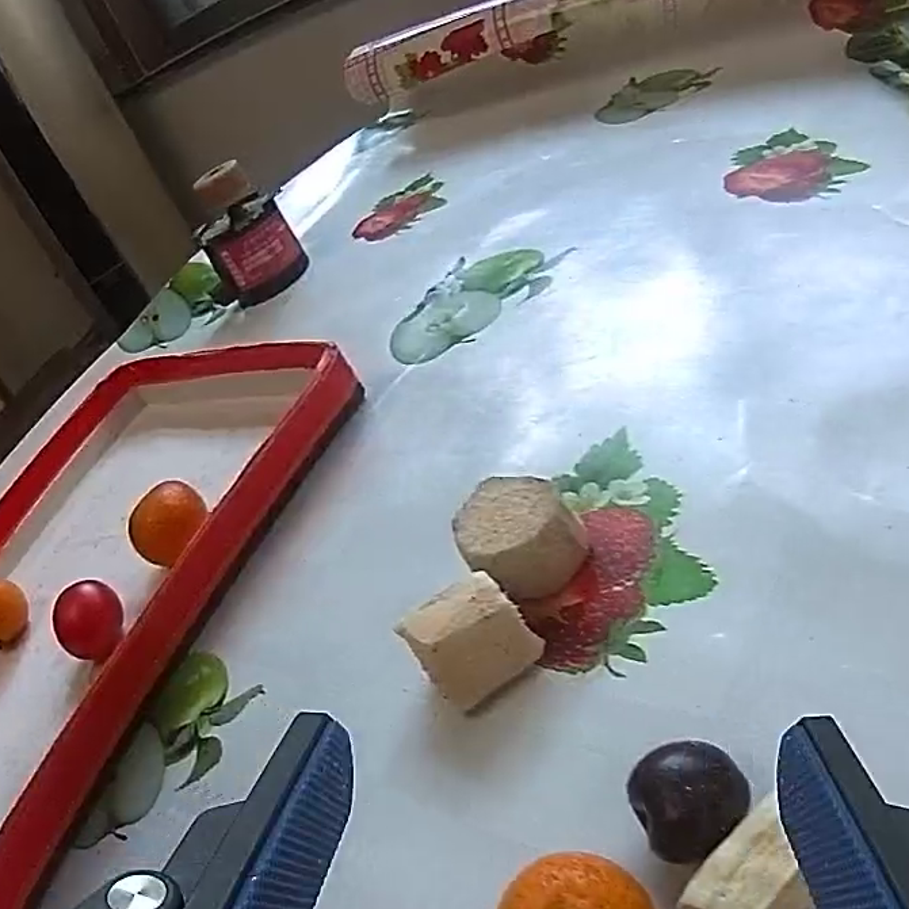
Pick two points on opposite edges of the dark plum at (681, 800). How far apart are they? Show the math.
Actual size ≈ 2.6 cm
Opposite edges: (646, 836), (727, 754)
Size in pixels = √((727 − 646)² + (836 − 754)²) = 115 px
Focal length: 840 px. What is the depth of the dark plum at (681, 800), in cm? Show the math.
Distance = focal length × actual size / size in pixels = 840 × 2.6 / 115 = 19.0 cm
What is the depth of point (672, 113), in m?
0.501
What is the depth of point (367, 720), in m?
0.246
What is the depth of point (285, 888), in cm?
8.8
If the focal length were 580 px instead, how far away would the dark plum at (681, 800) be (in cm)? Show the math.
Distance = focal length × actual size / size in pixels = 580 × 2.6 / 115 = 13.1 cm
